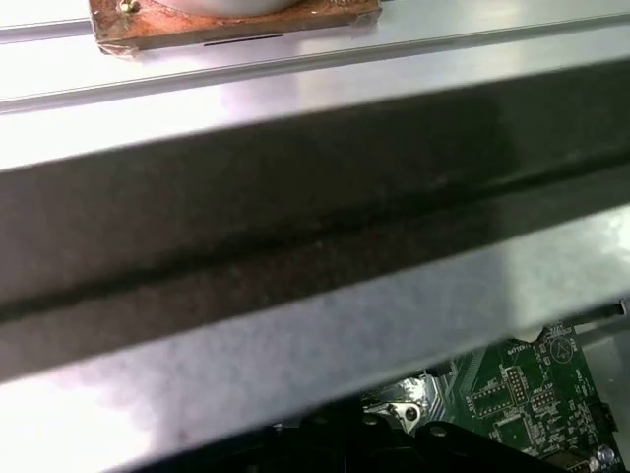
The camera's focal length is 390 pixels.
Quick one: depth of pixel 190,24?

20.2 cm

What's the spatial distance between pixel 190,24 and pixel 212,96?

3.9 cm

So how far is pixel 23,97 from pixel 567,367?

29.6 cm

Report the depth value at pixel 76,96.

19.2 cm

Depth comparison between pixel 23,97 and pixel 290,23: which is farther?

Pixel 290,23

Pixel 76,96 to pixel 319,76, how far?

12.6 cm

If I'm looking through this camera, how far away is pixel 212,96?

20.5 cm

How far into the scene is pixel 567,367, counting from the camera?

19.0 cm

